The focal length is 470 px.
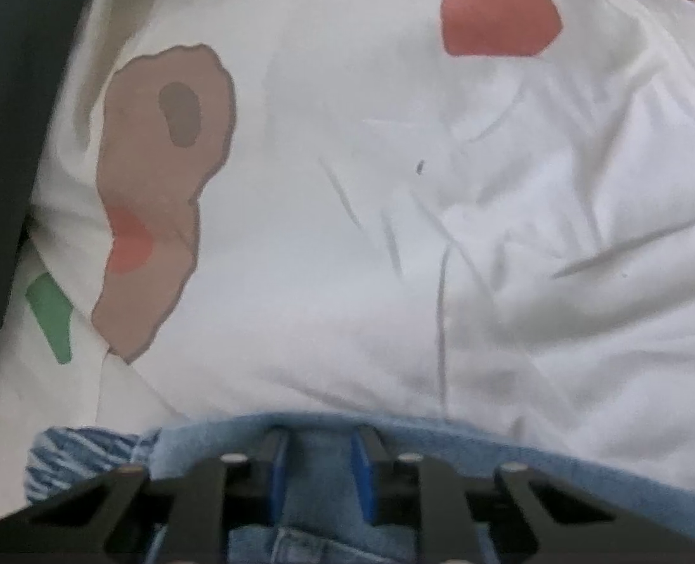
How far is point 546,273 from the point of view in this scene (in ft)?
0.579

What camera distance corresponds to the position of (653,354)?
0.164 metres

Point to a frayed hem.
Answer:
(84, 450)

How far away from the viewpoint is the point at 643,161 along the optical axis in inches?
7.64

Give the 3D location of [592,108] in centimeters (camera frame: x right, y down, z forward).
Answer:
(12.0, -8.6, 19.8)

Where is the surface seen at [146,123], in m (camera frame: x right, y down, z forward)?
(-0.093, -0.076, 0.200)

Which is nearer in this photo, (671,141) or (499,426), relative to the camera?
(499,426)

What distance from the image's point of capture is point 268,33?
0.205m

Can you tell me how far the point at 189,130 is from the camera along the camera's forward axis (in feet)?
0.656

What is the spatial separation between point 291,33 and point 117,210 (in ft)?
0.388

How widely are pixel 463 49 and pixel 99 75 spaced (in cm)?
18.5

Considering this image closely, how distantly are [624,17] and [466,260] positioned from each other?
0.666ft

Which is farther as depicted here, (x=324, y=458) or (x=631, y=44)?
(x=631, y=44)

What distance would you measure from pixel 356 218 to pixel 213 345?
0.258 ft

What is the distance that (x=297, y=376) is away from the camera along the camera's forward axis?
0.180m

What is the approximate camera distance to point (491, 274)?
17.8 cm

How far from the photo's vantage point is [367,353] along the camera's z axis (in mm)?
177

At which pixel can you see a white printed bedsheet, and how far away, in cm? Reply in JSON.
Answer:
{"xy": [389, 228], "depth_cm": 18.8}
